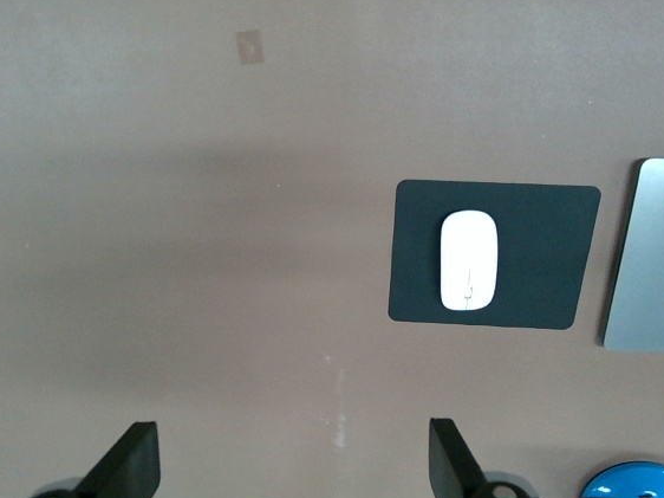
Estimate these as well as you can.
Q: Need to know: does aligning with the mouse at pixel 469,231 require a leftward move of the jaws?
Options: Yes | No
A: No
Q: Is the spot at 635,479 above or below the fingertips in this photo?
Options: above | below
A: below
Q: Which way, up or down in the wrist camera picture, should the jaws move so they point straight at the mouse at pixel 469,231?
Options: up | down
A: up
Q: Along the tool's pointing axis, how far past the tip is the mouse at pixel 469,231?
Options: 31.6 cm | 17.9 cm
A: 31.6 cm
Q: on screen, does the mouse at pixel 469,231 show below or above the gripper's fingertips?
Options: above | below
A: above
